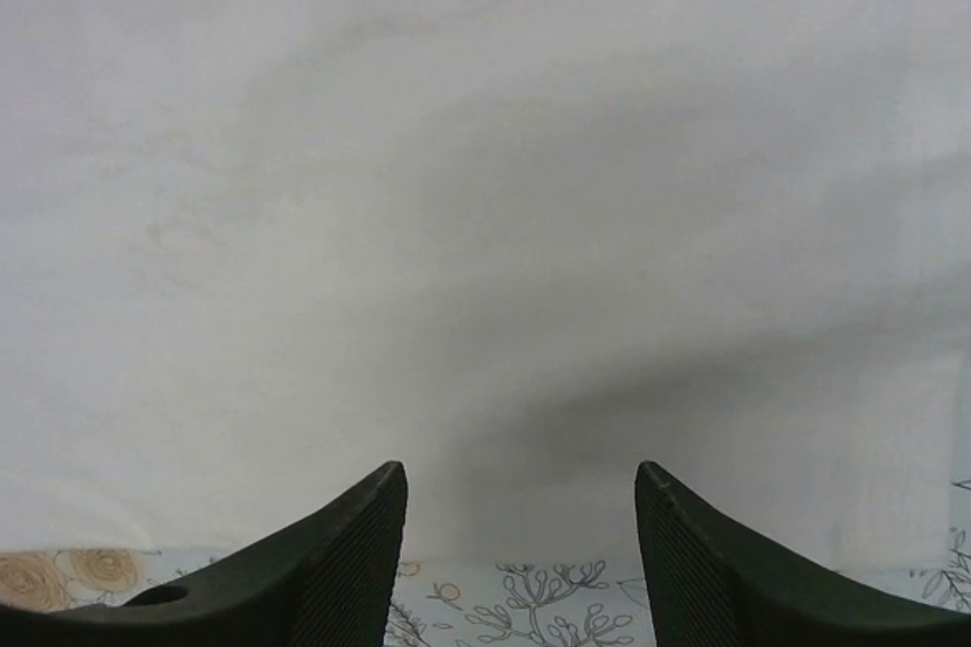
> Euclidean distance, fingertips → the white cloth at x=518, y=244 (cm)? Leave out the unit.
5.9
